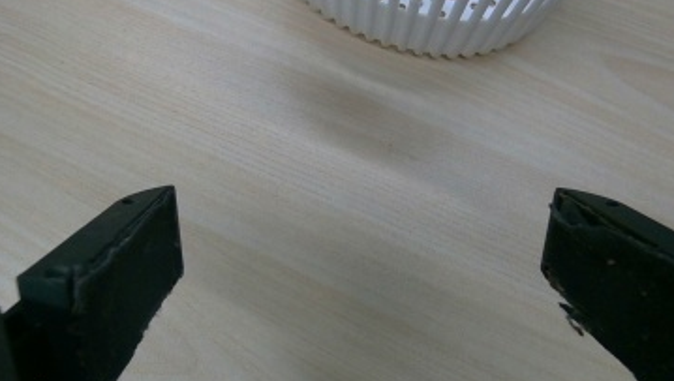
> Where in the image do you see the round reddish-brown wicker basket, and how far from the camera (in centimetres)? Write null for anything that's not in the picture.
null
